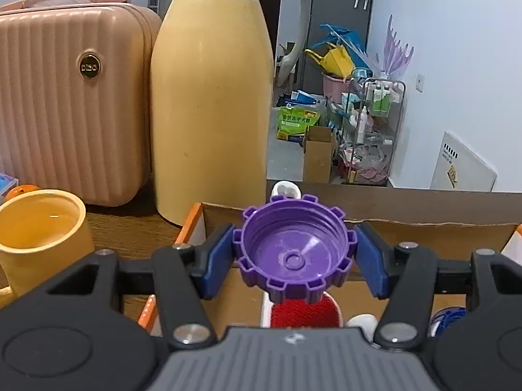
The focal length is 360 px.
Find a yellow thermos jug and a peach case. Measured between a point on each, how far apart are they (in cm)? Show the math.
Yellow thermos jug: at (213, 93), depth ≈ 34.0 cm
Peach case: at (42, 93), depth ≈ 31.3 cm
Difference in the image plane ≈ 19.6 cm
Depth difference = 34.0 - 31.3 = 2.7 cm
Distance = √(difference in the image plane² + depth difference²) = √(19.6² + 2.7²) = 19.8 cm
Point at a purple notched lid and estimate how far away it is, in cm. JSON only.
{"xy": [294, 254], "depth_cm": 14.9}
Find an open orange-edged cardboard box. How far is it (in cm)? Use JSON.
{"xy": [436, 231], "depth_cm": 31.8}
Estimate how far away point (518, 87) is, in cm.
97.4
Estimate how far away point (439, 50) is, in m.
1.55
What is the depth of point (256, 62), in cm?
35.7
